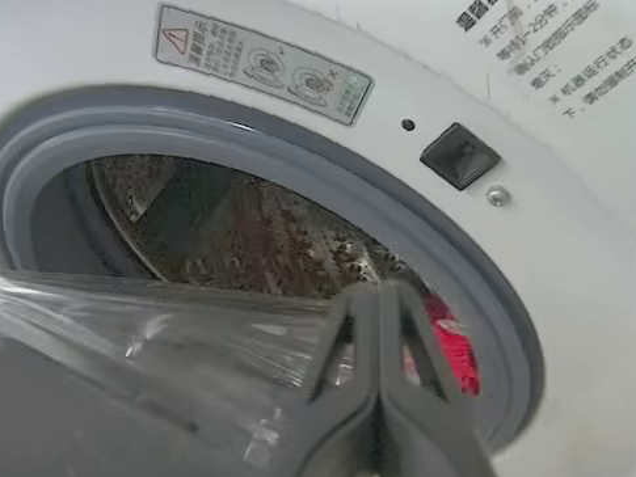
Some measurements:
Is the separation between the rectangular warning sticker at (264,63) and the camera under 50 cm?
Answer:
yes
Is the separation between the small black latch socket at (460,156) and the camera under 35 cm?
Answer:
yes
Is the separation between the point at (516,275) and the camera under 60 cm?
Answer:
yes
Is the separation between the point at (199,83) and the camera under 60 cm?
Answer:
yes
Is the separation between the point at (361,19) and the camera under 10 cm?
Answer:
no
